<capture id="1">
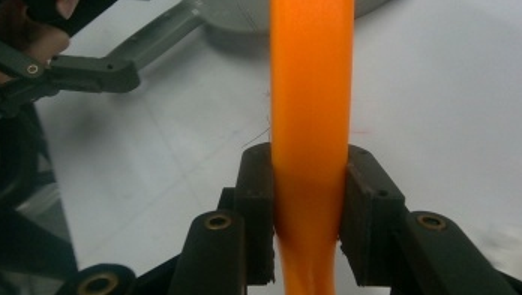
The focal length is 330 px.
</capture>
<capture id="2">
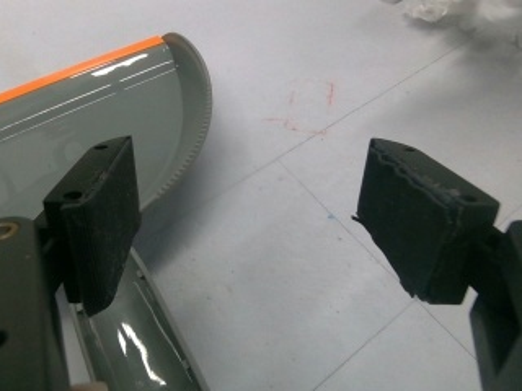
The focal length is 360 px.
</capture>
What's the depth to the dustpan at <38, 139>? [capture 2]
Relative to the camera, the dustpan at <38, 139> sits at a depth of 19.3 centimeters.
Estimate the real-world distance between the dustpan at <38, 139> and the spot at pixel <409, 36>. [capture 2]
The distance separating the dustpan at <38, 139> and the spot at pixel <409, 36> is roughly 24.8 centimeters.
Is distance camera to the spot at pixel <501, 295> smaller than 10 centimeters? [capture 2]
Yes.
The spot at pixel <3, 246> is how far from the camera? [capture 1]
In camera coordinates, the spot at pixel <3, 246> has a depth of 37.4 centimeters.
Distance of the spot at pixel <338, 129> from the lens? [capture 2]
Along the camera's viewing axis, the spot at pixel <338, 129> is 20.4 centimeters out.
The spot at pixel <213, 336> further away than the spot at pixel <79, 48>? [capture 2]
No.
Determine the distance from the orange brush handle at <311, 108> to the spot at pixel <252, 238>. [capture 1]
The distance of the orange brush handle at <311, 108> from the spot at pixel <252, 238> is about 3.6 centimeters.
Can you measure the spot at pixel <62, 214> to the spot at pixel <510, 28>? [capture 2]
Taking depth into account, the spot at pixel <62, 214> and the spot at pixel <510, 28> are 29.9 centimeters apart.
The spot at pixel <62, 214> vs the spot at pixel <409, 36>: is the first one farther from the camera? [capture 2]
No.
